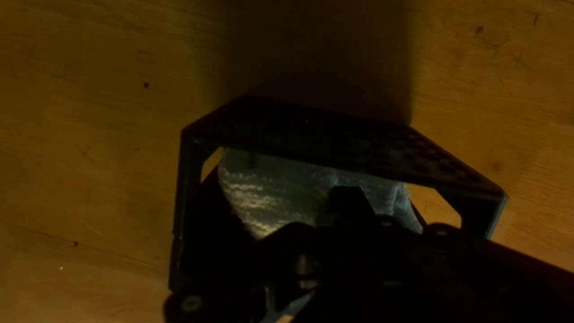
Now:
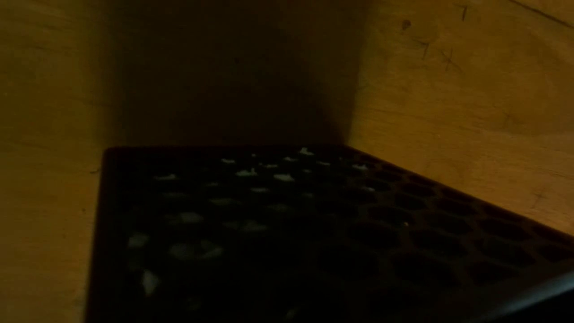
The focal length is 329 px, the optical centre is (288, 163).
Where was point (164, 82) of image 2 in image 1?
[284, 72]
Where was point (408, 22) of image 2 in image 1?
[481, 28]
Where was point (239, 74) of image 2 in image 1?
[338, 68]
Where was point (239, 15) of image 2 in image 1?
[343, 24]
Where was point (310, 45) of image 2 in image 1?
[395, 46]
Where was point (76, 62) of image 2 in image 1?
[230, 57]
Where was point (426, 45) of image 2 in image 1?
[496, 46]
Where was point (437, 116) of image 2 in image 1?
[503, 107]
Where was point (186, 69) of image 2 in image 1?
[301, 63]
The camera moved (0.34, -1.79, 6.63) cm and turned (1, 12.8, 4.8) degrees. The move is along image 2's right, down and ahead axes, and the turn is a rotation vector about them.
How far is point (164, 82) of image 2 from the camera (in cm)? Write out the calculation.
Match in image 1: (284, 72)
Lens distortion: small
Without the rotation = (284, 72) rotated by (-1, -12.8, -4.8) degrees = (202, 79)
Shift in x = 202 - 164 = 38 px
Pixels from centre = 202 - 288 = -86 px
Depth = (focal length × move right - pixels from centre × move ahead) / shift = (329 × 0.34 - (-86) × 6.63) / 38 = (111.86 - (-570.18)) / 38 = 682.04 / 38 = 17.9 cm
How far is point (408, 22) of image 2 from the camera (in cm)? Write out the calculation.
Match in image 1: (481, 28)
Lens distortion: small
Without the rotation = (481, 28) rotated by (-1, -12.8, -4.8) degrees = (381, 35)
Shift in x = 381 - 408 = -27 px
Pixels from centre = 381 - 288 = 93 px
Depth = (focal length × move right - pixels from centre × move ahead) / shift = (329 × 0.34 - 93 × 6.63) / (-27) = (111.86 - 616.59) / (-27) = -504.73 / (-27) = 18.7 cm
